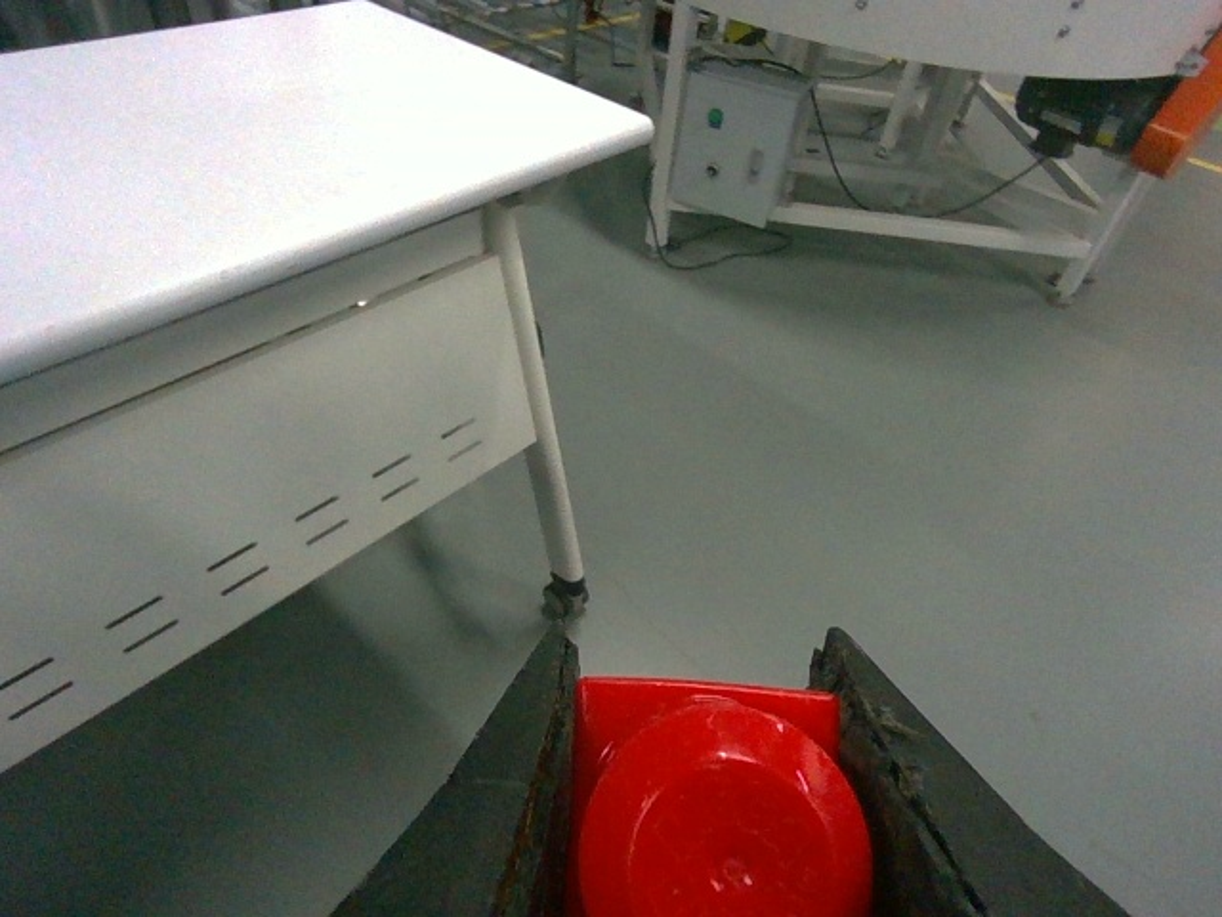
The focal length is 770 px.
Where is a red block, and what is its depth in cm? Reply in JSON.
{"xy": [711, 799], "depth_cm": 7.0}
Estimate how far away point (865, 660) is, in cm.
8.8
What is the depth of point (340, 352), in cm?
74.1
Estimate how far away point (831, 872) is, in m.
0.069
